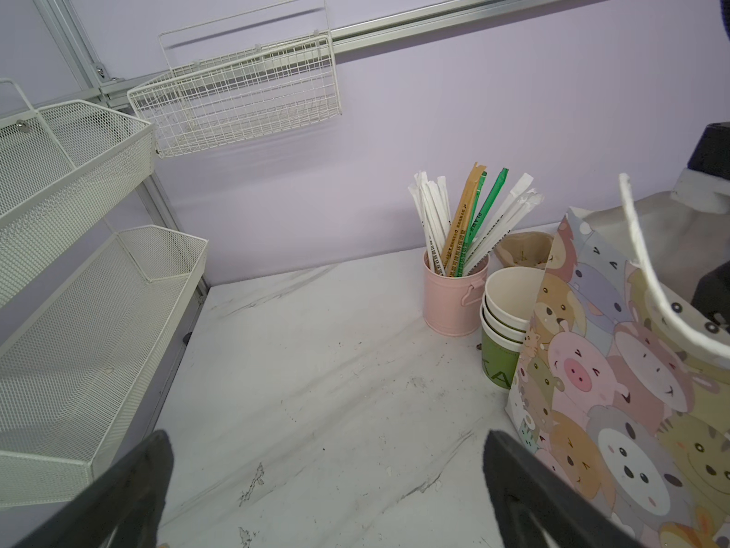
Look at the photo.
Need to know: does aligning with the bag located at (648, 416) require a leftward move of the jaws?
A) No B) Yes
A
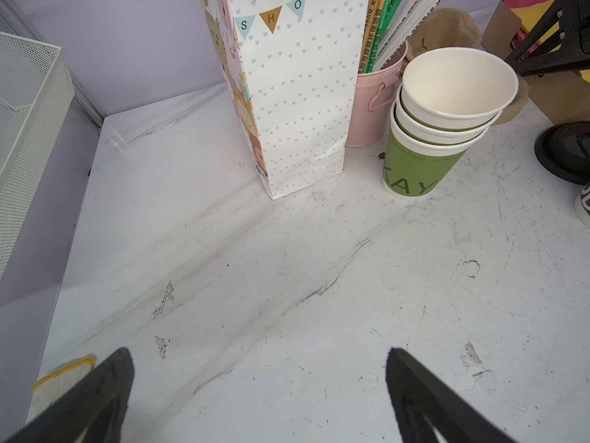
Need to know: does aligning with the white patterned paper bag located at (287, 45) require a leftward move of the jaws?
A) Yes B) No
B
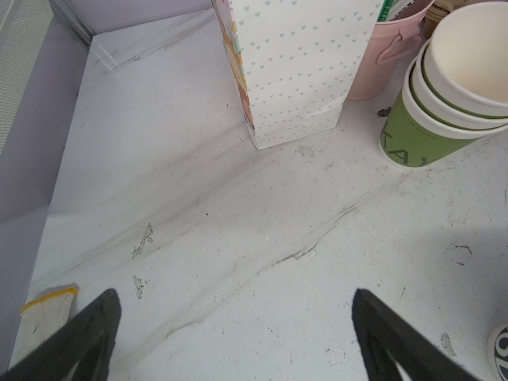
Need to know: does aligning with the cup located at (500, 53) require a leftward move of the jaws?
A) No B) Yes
A
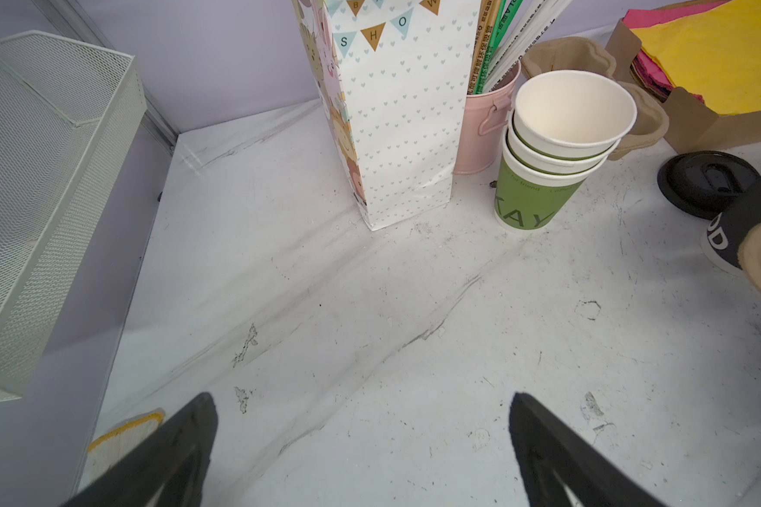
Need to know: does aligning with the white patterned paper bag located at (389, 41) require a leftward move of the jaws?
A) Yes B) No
B
